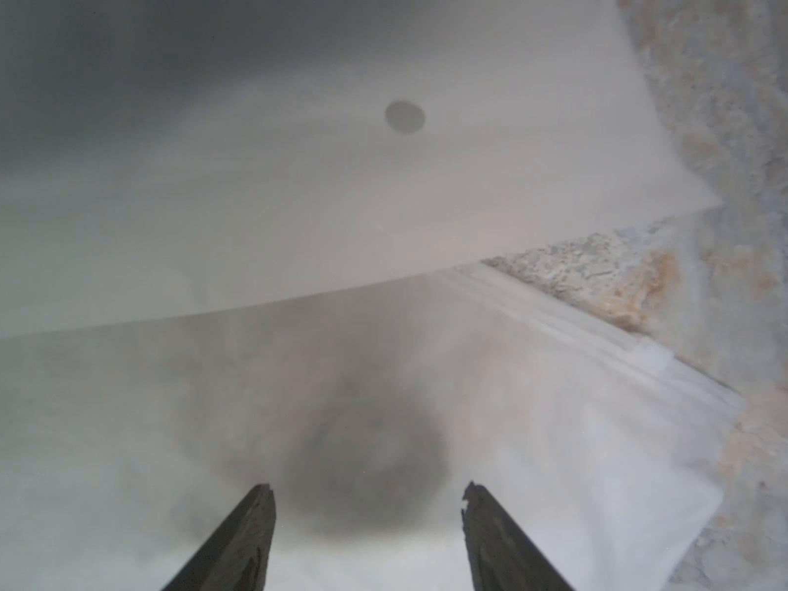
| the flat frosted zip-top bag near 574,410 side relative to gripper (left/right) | right |
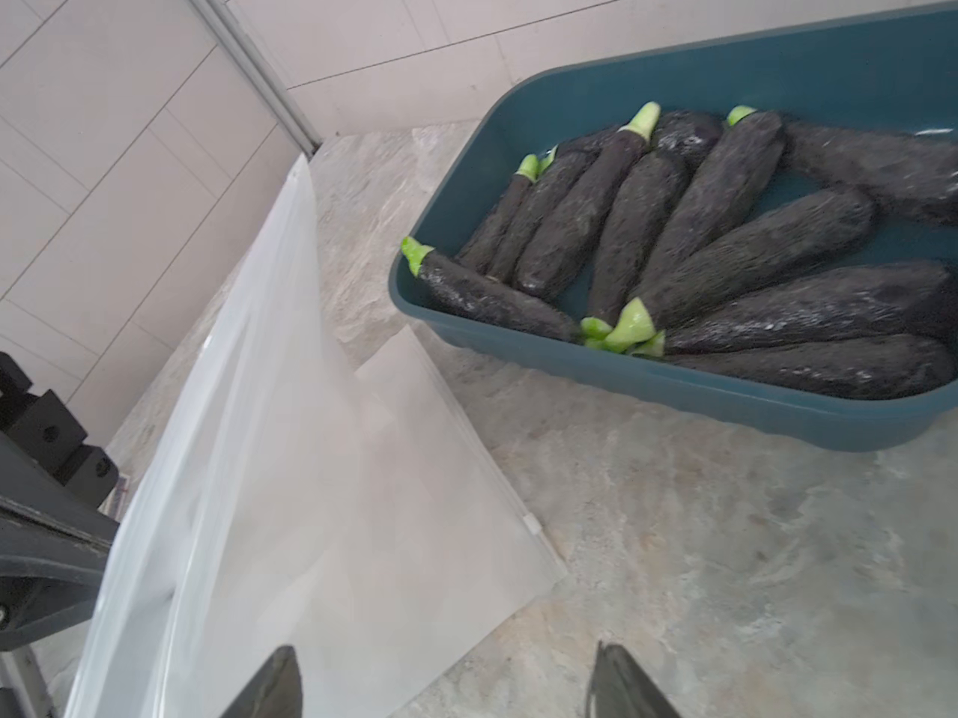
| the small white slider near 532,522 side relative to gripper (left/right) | right |
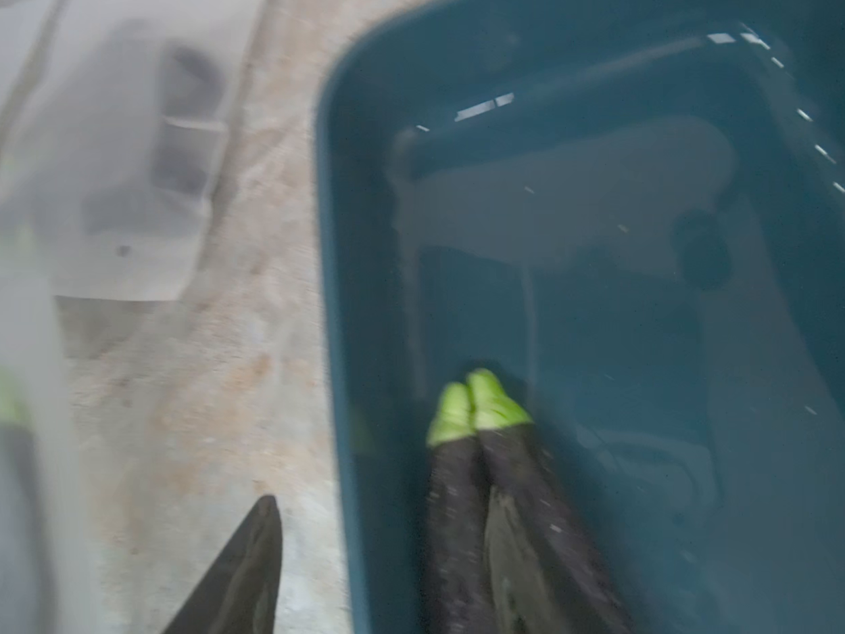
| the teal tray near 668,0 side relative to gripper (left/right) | right |
